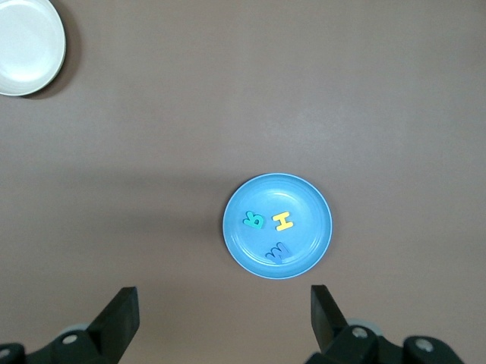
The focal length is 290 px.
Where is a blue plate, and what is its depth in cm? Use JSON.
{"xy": [277, 220], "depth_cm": 54.9}
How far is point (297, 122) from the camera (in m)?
0.536
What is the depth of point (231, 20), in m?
0.524
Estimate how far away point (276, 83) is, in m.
0.531
